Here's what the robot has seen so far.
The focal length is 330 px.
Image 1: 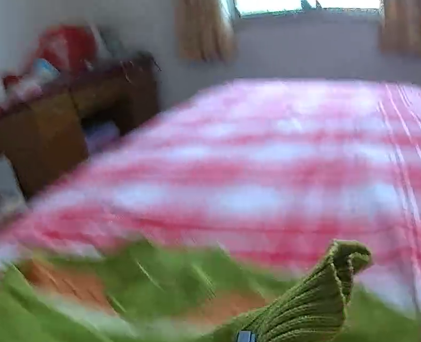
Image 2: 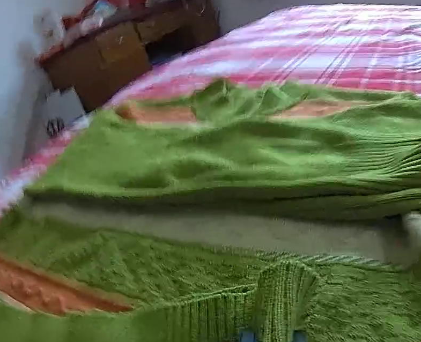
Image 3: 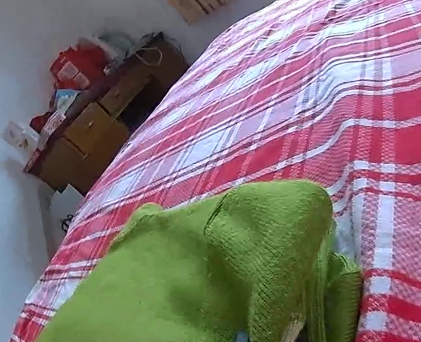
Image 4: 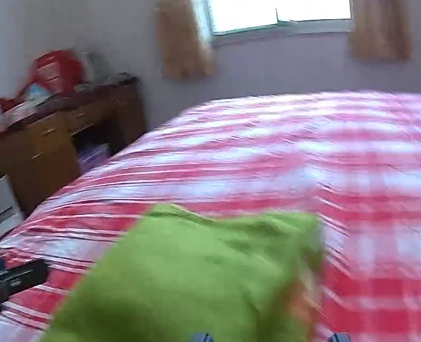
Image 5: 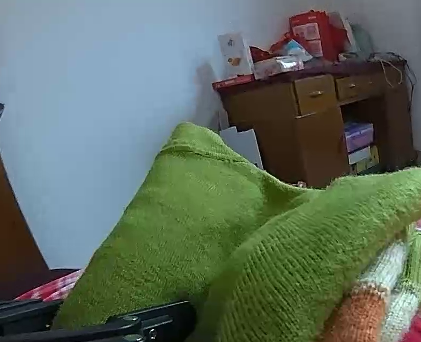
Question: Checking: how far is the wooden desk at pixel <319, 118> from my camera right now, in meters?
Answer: 1.432m

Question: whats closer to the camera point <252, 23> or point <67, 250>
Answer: point <67, 250>

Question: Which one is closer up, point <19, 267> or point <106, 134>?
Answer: point <19, 267>

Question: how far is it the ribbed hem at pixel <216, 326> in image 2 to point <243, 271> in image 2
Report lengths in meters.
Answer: 0.029m

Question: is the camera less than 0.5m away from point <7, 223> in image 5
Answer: no

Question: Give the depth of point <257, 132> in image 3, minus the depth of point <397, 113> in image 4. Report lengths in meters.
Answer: -0.449m

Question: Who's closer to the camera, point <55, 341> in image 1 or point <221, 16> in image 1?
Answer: point <55, 341> in image 1

